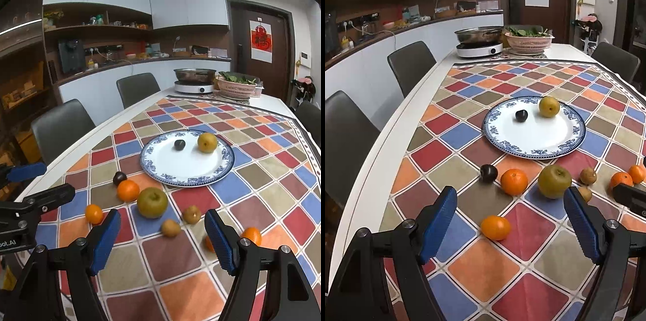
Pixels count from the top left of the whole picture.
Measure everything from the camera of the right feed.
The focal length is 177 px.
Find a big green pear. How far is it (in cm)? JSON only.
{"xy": [554, 181], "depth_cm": 22.6}
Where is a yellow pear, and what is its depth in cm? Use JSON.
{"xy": [548, 106], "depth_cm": 37.6}
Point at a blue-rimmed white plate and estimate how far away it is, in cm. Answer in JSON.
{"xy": [535, 145], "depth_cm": 33.0}
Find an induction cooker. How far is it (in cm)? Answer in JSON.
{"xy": [479, 49], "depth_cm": 75.4}
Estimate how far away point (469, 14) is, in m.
1.560
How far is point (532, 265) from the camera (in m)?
0.179
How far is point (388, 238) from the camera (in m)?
0.064
